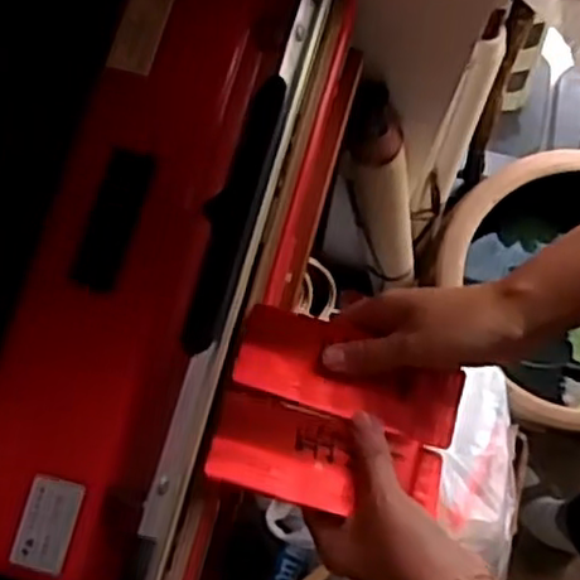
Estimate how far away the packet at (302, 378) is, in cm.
50.5
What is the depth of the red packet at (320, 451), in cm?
49.3
